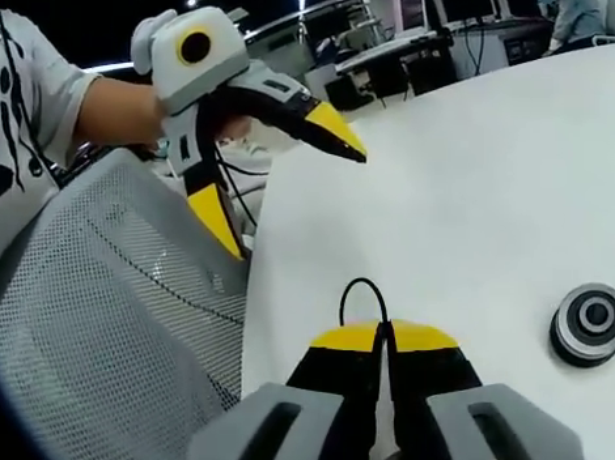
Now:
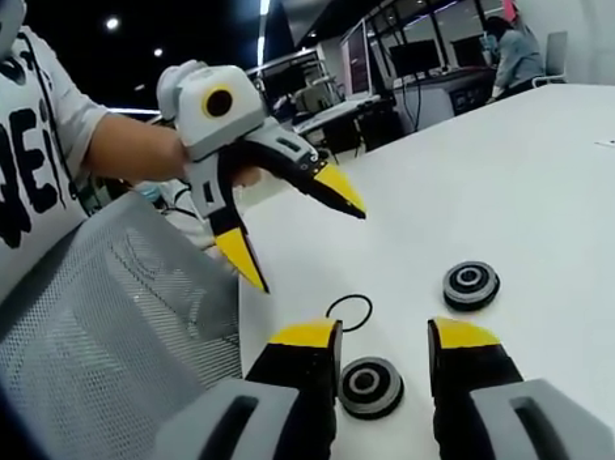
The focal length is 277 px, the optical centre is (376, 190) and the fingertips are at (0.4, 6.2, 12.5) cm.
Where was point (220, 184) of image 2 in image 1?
[198, 138]
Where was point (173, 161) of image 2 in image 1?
[155, 118]
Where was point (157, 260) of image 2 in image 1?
[141, 228]
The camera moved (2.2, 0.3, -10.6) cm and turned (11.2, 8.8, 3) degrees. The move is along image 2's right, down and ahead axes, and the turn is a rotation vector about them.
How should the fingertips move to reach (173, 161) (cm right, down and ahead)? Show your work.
Same point in image 1: (155, 118)
Lens distortion: too large to triangulate
Depth by eye ≈ 22.9 cm
Right of the camera ≈ -21.0 cm
Down from the camera ≈ -3.0 cm
Offset = (right, down, depth) - fingertips = (-21.0, -3.0, 22.9) - (0.4, 6.2, 12.5) = (-21.4, -9.2, 10.4) cm
If I closed now, would that point be between the fingertips? no
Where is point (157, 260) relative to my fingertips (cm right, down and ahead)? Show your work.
Same point in image 1: (141, 228)
Lens distortion: too large to triangulate
Depth by eye ≈ 22.4 cm
Right of the camera ≈ -23.9 cm
Down from the camera ≈ 7.7 cm
Offset = (right, down, depth) - fingertips = (-23.9, 7.7, 22.4) - (0.4, 6.2, 12.5) = (-24.3, 1.5, 9.9) cm
If I closed now, would that point be between the fingertips? no
